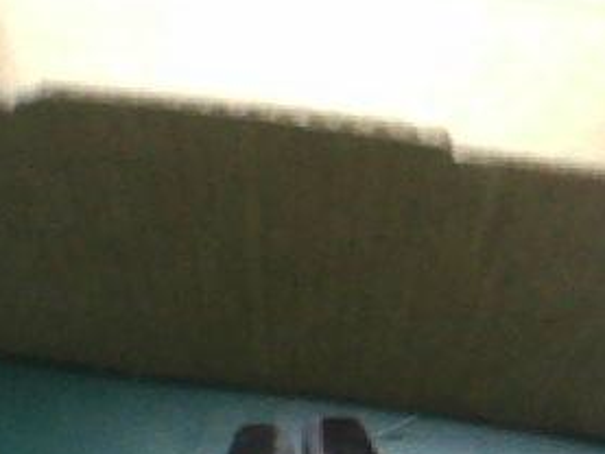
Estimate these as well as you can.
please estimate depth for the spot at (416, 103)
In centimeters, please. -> 25.6 cm
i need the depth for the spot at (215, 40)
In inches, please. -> 10.4 in
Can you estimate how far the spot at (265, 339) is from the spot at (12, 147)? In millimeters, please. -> 71 mm
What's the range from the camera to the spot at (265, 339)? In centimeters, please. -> 20.7 cm
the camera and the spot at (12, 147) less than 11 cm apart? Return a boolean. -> False
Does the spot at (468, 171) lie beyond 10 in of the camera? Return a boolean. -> False
